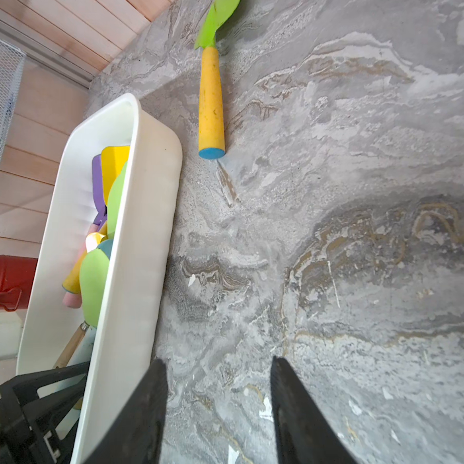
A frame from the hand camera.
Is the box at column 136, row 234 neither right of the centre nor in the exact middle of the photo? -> yes
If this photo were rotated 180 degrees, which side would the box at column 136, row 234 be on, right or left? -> right
